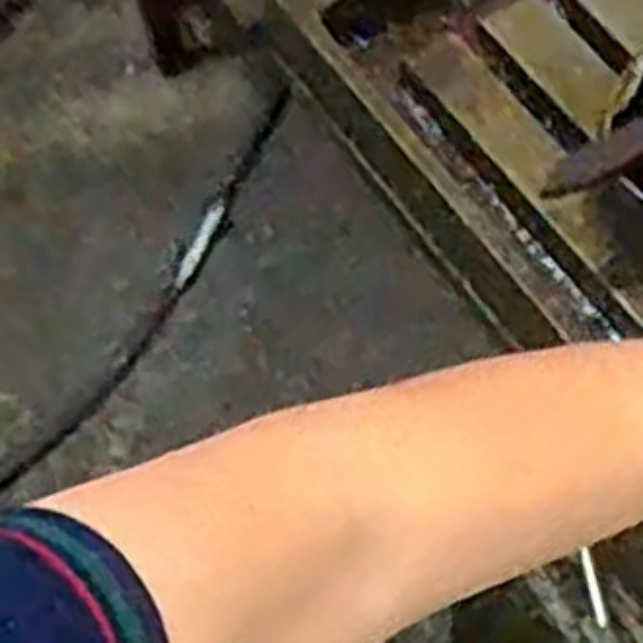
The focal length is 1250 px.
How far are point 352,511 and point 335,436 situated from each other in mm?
20

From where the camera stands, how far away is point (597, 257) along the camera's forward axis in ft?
1.764

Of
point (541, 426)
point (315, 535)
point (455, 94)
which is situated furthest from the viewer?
point (455, 94)

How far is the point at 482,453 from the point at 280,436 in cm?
5.6

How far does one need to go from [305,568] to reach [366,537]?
0.018m

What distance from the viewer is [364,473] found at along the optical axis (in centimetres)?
31.3

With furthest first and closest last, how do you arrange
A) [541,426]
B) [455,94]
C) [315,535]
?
[455,94]
[541,426]
[315,535]

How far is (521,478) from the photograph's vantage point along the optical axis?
1.093ft

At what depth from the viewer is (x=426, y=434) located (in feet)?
1.064

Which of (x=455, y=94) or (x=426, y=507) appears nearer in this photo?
(x=426, y=507)

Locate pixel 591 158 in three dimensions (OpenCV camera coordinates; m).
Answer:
(0.108, -0.065, 0.496)

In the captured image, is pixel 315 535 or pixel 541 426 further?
pixel 541 426

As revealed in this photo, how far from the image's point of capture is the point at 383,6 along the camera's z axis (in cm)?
65.3

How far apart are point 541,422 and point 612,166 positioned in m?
0.186

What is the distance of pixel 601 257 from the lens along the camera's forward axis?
537 millimetres

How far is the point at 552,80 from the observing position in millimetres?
624

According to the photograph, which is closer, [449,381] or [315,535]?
[315,535]

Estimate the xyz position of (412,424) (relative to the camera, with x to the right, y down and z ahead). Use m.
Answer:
(0.024, 0.027, 0.325)

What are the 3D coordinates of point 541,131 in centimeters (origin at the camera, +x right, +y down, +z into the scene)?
(11.0, -9.5, 62.7)

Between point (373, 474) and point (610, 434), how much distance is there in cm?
7.6

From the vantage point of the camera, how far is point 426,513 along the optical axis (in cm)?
32.1

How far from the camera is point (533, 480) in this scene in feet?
1.099
